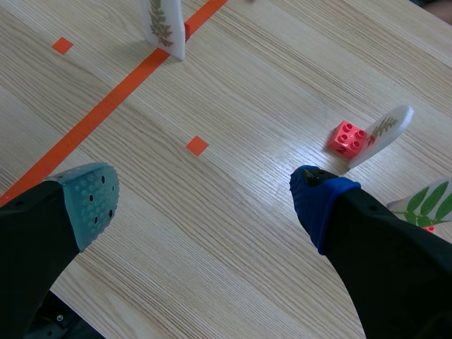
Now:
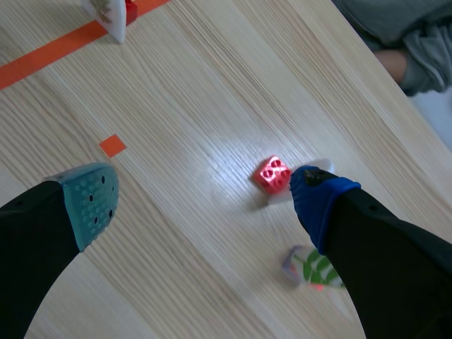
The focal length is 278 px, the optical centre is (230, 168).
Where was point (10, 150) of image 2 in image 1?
[119, 167]
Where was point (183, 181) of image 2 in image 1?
[265, 164]
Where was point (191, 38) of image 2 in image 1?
[238, 40]
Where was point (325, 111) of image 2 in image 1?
[381, 71]
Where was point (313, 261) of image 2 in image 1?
[416, 207]
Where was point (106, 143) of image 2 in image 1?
[191, 144]
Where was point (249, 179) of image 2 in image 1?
[324, 149]
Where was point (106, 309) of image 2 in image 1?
[226, 289]
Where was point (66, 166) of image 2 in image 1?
[163, 170]
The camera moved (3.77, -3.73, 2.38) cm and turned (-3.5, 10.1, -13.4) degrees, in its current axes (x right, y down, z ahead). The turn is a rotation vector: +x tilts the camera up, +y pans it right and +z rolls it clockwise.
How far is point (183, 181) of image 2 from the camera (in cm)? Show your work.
Match in image 1: (265, 164)
Lens distortion: small
Without the rotation = (265, 164) rotated by (3.5, -10.1, 13.4) degrees = (218, 150)
Shift in x = 218 - 183 = 35 px
Pixels from centre = 218 - 230 = -12 px
Depth = (focal length · move right - pixels from centre · move ahead) / shift = (278 · 3.77 - (-12) · 2.38) / 35 = (1048.06 - (-28.56)) / 35 = 1076.62 / 35 = 30.8 cm
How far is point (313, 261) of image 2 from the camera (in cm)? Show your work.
Match in image 1: (416, 207)
Lens distortion: small
Without the rotation = (416, 207) rotated by (3.5, -10.1, 13.4) degrees = (341, 220)
Shift in y = 220 - 261 = -41 px
Pixels from centre = 220 - 168 = 52 px
Depth = (focal length · move down - pixels from centre · move ahead) / shift = (278 · (-3.73) - 52 · 2.38) / (-41) = (-1036.94 - 123.76) / (-41) = -1160.7 / (-41) = 28.3 cm
